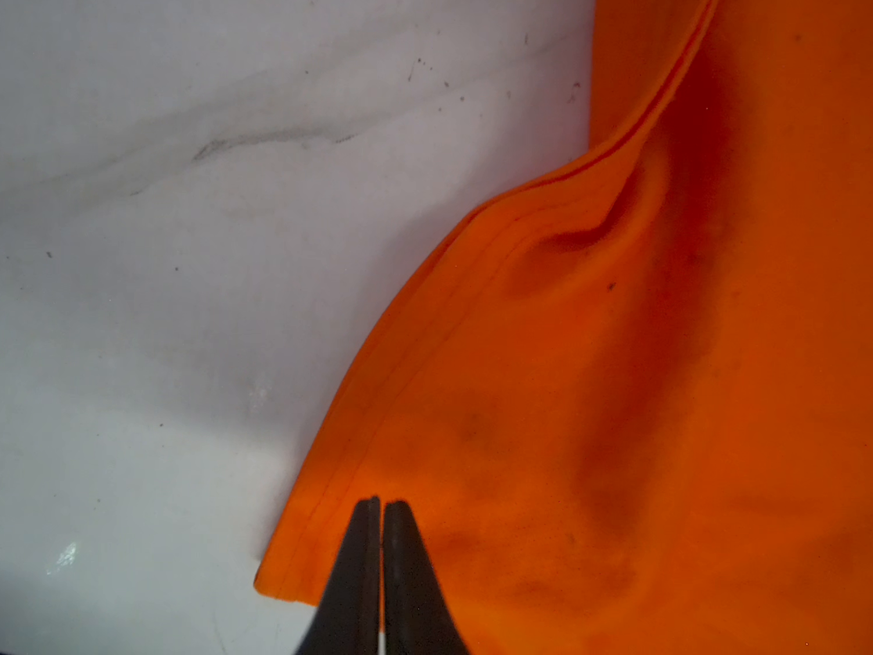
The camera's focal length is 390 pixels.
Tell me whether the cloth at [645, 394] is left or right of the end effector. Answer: Right.
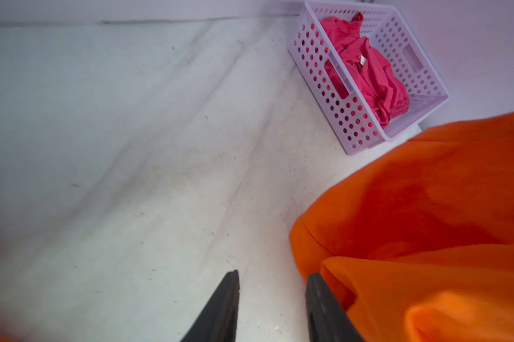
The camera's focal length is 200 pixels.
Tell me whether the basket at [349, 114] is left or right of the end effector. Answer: Right.
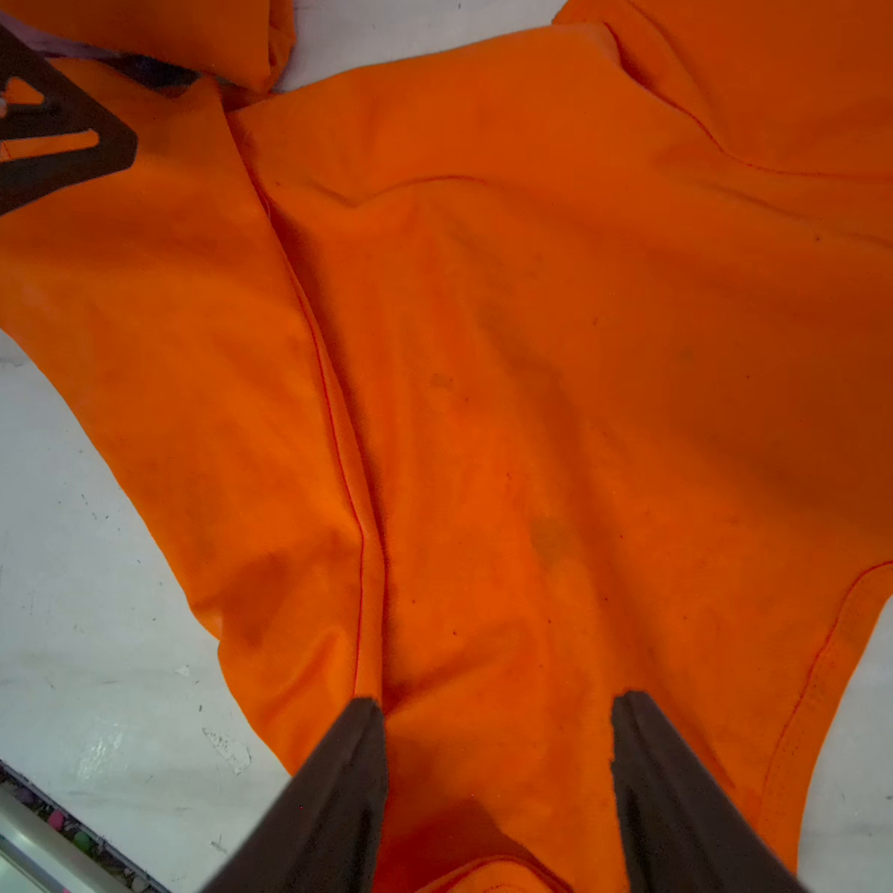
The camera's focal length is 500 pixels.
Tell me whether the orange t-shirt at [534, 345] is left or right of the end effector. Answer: Right.
